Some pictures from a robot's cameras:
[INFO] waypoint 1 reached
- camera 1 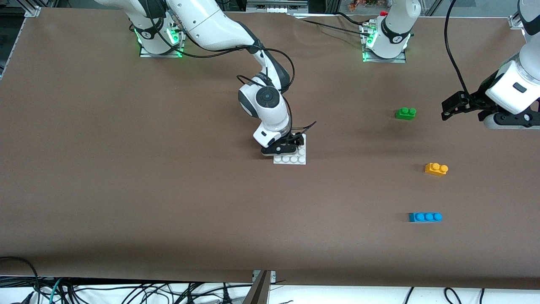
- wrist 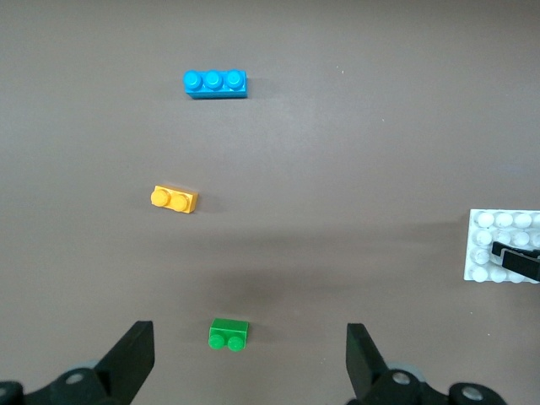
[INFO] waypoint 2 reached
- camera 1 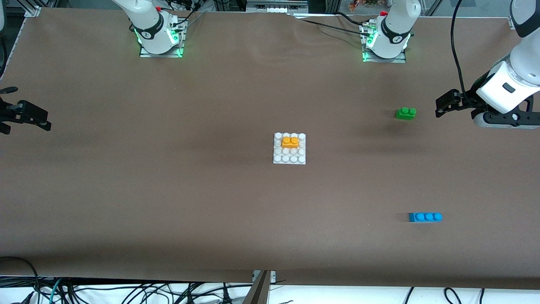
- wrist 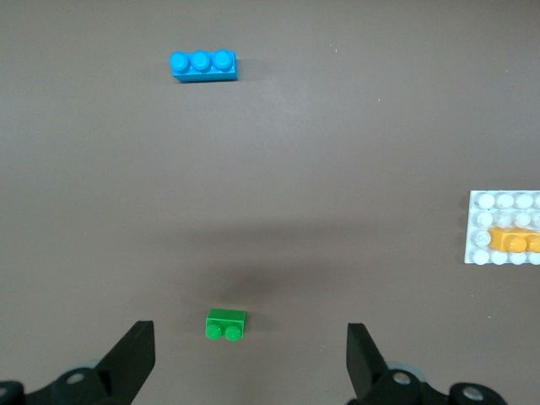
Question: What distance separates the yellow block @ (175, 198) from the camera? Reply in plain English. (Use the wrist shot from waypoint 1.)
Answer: It's 51.4 cm away.

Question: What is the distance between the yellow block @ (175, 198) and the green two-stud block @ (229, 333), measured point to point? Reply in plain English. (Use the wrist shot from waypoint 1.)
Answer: I'd say 24.2 cm.

